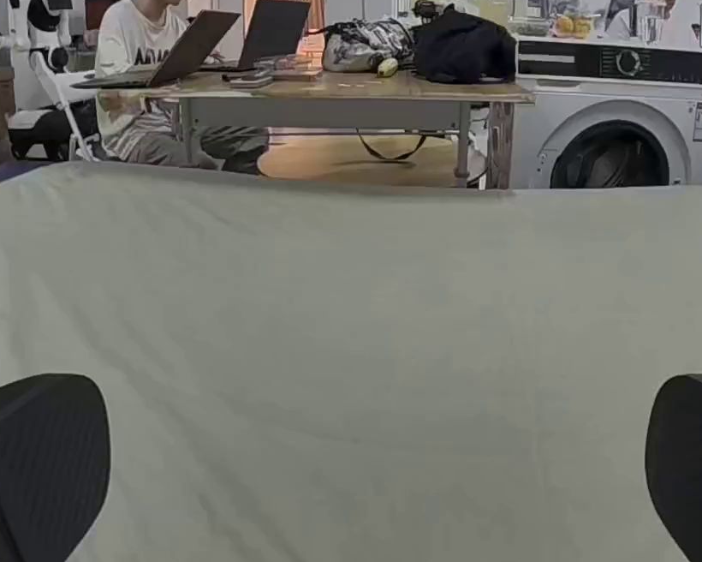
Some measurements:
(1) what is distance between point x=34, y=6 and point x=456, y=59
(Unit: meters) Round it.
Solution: 3.15 m
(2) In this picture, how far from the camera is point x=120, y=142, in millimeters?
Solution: 1590 mm
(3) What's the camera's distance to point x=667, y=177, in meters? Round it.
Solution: 1.13 m
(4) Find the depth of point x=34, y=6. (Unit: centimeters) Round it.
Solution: 252 cm
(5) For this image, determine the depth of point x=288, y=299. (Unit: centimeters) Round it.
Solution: 54 cm
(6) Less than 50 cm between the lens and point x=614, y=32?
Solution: Nope
